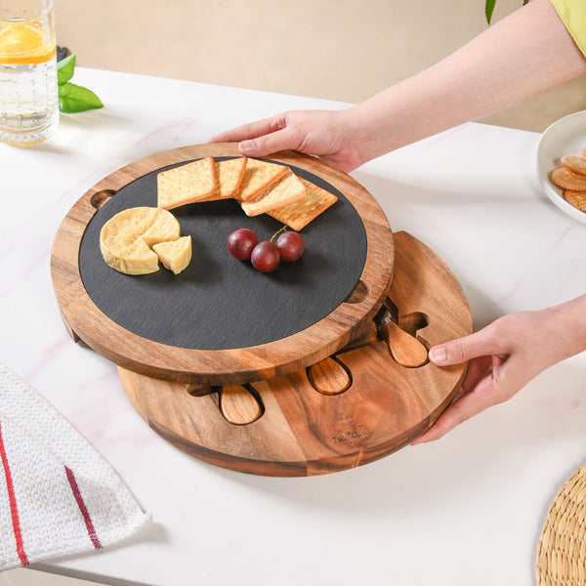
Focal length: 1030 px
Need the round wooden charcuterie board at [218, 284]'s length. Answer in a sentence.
The true length of the round wooden charcuterie board at [218, 284], not its pixel size, is 295 millimeters.

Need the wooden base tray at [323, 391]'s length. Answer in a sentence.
The true length of the wooden base tray at [323, 391], not its pixel size, is 255 millimeters.

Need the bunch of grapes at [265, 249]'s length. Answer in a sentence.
The true length of the bunch of grapes at [265, 249], not its pixel size, is 66 millimeters.

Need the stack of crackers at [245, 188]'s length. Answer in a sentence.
The true length of the stack of crackers at [245, 188], not its pixel size, is 173 millimeters.

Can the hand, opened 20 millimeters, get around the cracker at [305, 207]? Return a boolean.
false

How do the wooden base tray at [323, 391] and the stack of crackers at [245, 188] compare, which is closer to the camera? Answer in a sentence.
Looking at the wooden base tray at [323, 391] and the stack of crackers at [245, 188], the camera sits closer to the wooden base tray.

